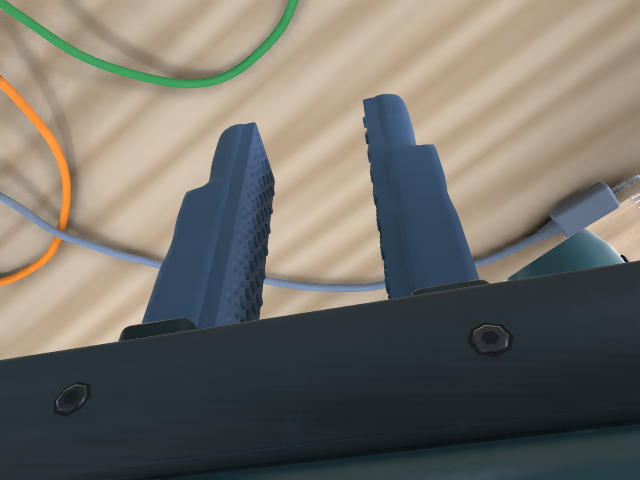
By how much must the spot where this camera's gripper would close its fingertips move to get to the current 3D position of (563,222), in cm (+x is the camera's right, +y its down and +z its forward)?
(11.7, 1.9, 10.7)

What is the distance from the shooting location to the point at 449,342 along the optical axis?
60 millimetres

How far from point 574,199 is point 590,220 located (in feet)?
0.040

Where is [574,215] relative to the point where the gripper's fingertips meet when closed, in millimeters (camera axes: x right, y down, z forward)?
(121, 16, 105)

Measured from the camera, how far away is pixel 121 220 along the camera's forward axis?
28.4 cm

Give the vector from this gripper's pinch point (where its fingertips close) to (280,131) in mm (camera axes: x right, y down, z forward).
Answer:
(-18, -25, 110)

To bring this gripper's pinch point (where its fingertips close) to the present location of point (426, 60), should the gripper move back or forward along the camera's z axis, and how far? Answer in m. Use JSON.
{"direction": "forward", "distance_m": 0.093}

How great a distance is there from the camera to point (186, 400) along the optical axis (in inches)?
2.45

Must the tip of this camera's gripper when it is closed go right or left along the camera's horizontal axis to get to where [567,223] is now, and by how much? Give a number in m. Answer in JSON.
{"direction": "right", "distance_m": 0.119}

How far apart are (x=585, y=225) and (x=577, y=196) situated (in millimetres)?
14

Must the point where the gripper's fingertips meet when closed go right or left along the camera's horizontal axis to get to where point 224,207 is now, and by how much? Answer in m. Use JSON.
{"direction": "left", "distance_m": 0.020}

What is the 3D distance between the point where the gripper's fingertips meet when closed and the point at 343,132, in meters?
0.111

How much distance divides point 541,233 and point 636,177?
48 mm

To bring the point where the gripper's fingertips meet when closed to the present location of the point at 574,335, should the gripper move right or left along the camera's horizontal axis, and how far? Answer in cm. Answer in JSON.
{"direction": "right", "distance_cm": 2.8}

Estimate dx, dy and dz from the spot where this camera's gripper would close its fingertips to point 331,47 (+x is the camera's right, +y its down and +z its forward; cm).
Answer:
(0.6, -6.0, 9.4)

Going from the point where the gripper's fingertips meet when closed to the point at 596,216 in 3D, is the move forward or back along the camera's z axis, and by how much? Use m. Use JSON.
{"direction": "forward", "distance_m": 0.105}

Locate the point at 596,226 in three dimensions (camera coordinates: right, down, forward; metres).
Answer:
(0.591, -0.029, 1.154)

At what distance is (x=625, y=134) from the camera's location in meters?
0.249

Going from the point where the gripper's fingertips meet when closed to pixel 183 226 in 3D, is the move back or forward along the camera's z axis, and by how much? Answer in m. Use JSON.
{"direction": "back", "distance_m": 0.037}

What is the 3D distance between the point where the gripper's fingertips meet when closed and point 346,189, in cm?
11.9
